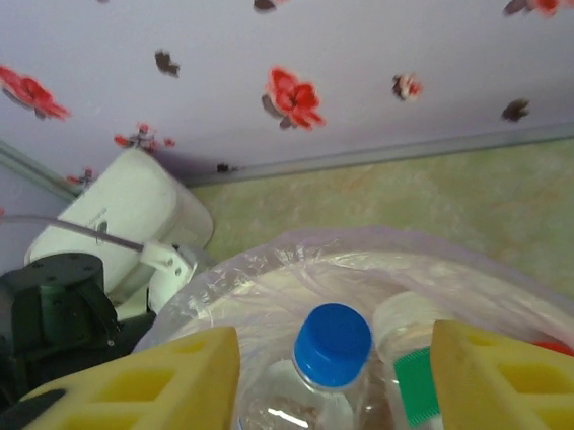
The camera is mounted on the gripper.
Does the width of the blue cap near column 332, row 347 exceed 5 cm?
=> no
